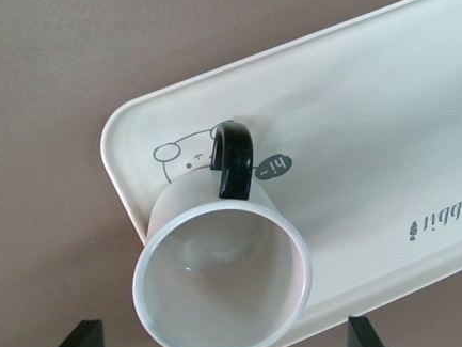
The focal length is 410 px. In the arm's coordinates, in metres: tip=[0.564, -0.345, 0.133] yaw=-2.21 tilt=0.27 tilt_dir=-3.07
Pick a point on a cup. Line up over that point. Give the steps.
Cup: pixel (220, 274)
Going straight down, the gripper lands at: (204, 203)
Offset right in the image ≈ 0.009 m
Offset up in the image ≈ -0.056 m
Image right, in the arm's axes = (cos(yaw), sin(yaw)) = (cos(-2.21), sin(-2.21)) = (-0.597, -0.803)
Image up, in the arm's axes = (-sin(yaw), cos(yaw)) = (0.803, -0.597)
Move = offset right × image right + offset up × image up = 0.009 × (-0.597, -0.803) + (-0.056) × (0.803, -0.597) = (-0.050, 0.026) m
Goal = tip + move = (0.564, -0.345) + (-0.050, 0.026) = (0.514, -0.319) m
Distance to move = √((-0.050)² + 0.026²) = 0.056 m
Lined up before the move (within 0.02 m)? 0.056 ≥ 0.02, so no
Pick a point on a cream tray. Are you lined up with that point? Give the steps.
Cream tray: pixel (420, 123)
Going straight down, the gripper lands at: (204, 203)
Offset right in the image ≈ 0.165 m
Offset up in the image ≈ 0.049 m
Image right, in the arm's axes = (cos(yaw), sin(yaw)) = (cos(-2.21), sin(-2.21)) = (-0.597, -0.803)
Image up, in the arm's axes = (-sin(yaw), cos(yaw)) = (0.803, -0.597)
Move = offset right × image right + offset up × image up = 0.165 × (-0.597, -0.803) + 0.049 × (0.803, -0.597) = (-0.059, -0.162) m
Goal = tip + move = (0.564, -0.345) + (-0.059, -0.162) = (0.505, -0.507) m
Distance to move = √((-0.059)² + (-0.162)²) = 0.172 m
Lined up (within 0.02 m)? 0.172 ≥ 0.02, so no
